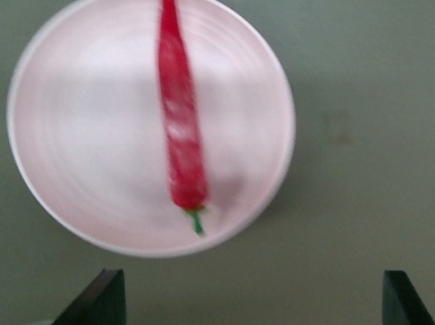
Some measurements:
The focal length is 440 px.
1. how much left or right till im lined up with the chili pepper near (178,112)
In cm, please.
left 6.8
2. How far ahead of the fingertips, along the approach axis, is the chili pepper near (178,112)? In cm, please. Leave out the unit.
16.5
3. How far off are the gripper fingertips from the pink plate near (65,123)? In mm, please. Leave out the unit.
220
